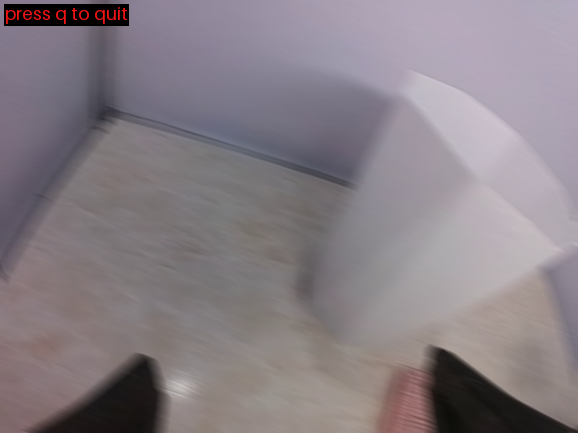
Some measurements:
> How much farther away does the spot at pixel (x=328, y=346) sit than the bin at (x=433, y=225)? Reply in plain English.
Behind the bin at (x=433, y=225), at a greater camera distance, sits the spot at pixel (x=328, y=346), by 6.9 in.
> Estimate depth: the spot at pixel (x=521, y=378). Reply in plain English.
Judging by eye, the spot at pixel (x=521, y=378) is 17.2 in from the camera.
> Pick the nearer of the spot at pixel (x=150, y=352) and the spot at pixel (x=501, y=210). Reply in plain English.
For the spot at pixel (x=150, y=352) versus the spot at pixel (x=501, y=210), closer to the camera is the spot at pixel (x=501, y=210).
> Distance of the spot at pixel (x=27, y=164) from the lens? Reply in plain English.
Measured from the camera, the spot at pixel (x=27, y=164) is 13.2 in away.
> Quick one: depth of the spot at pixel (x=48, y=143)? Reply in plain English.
The camera sees the spot at pixel (x=48, y=143) at a depth of 14.9 in.
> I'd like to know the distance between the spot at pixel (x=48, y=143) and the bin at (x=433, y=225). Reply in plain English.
In the real scene, the spot at pixel (x=48, y=143) and the bin at (x=433, y=225) are separated by 20.1 in, point to point.
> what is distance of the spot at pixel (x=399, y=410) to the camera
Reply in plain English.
The depth at the spot at pixel (x=399, y=410) is 13.7 in.
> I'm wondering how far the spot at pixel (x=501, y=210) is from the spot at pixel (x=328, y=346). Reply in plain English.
Between the spot at pixel (x=328, y=346) and the spot at pixel (x=501, y=210), the distance is 11.2 in.
